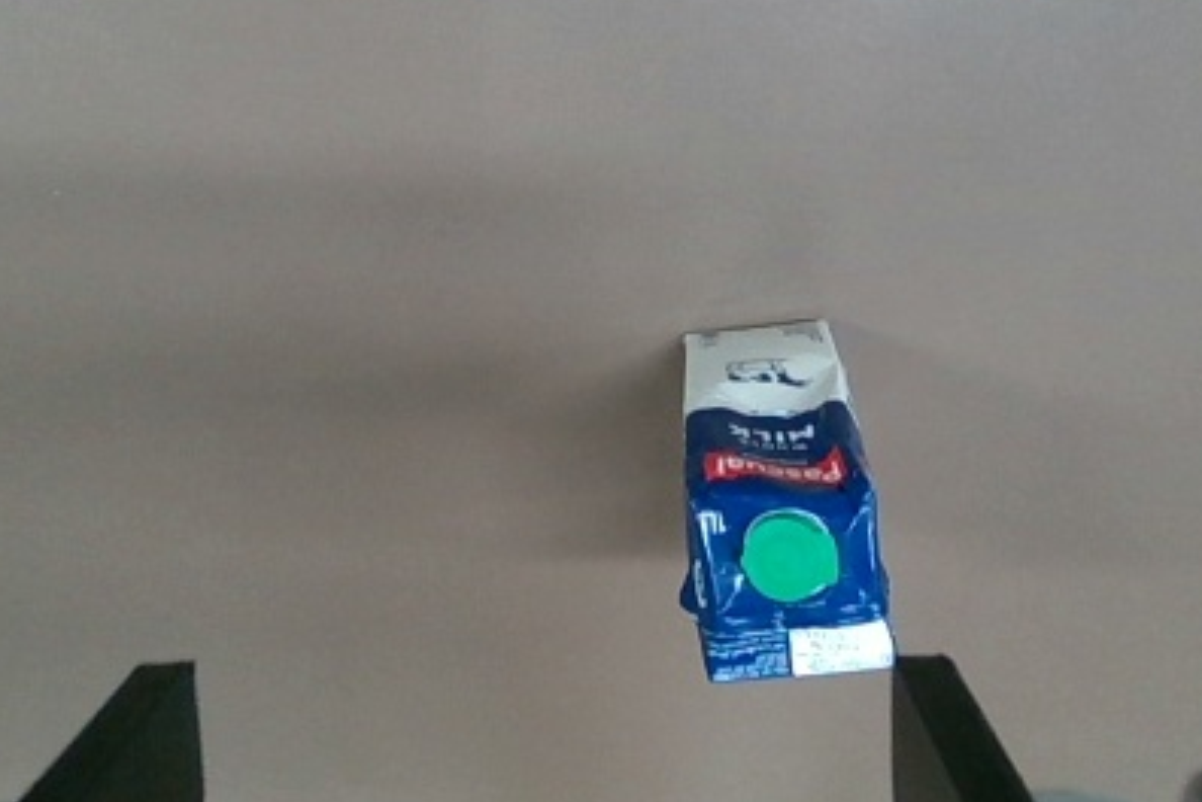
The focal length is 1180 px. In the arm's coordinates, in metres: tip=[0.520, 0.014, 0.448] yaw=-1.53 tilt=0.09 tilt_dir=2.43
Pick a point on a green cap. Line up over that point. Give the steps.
Green cap: at (787, 557)
Spot straight below the gripper: (647, 209)
Error right in the image ≈ 0.056 m
Error up in the image ≈ -0.098 m
Image right, in the arm's axes = (cos(yaw), sin(yaw)) = (cos(-1.53), sin(-1.53)) = (0.041, -0.999)
Image up, in the arm's axes = (-sin(yaw), cos(yaw)) = (0.999, 0.041)
Move = error right × image right + error up × image up = 0.056 × (0.041, -0.999) + (-0.098) × (0.999, 0.041) = (-0.096, -0.060) m
Goal = tip + move = (0.520, 0.014) + (-0.096, -0.060) = (0.424, -0.046) m
Length of the move = √((-0.096)² + (-0.060)²) = 0.113 m
Lined up before moving (within 0.02 m)? 0.113 ≥ 0.02, so no
